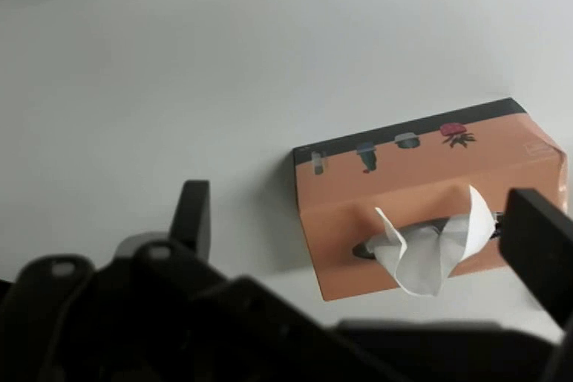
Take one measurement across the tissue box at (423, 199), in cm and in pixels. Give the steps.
Physical span ~ 23.4 cm
Edges: (302, 228), (567, 165)
Span in the image = sqrt((567 - 302)**2 + (228 - 165)**2) = 272 px
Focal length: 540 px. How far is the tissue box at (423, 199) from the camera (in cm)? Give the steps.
Distance = focal length * physical span / span in the image = 540 * 23.4 / 272 = 46.5 cm
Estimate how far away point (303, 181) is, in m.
0.542
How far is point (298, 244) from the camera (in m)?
0.680
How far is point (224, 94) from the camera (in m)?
0.584
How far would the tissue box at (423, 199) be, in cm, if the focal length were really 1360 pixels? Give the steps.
Distance = focal length * physical span / span in the image = 1360 * 23.4 / 272 = 117.0 cm
